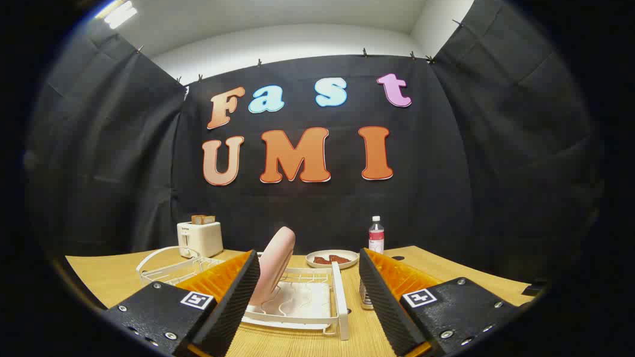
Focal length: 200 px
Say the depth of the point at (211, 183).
967 millimetres.

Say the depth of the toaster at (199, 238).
595 millimetres.

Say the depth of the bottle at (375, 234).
679 millimetres.

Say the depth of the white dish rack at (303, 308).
319 millimetres.

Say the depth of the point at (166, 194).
914 millimetres.

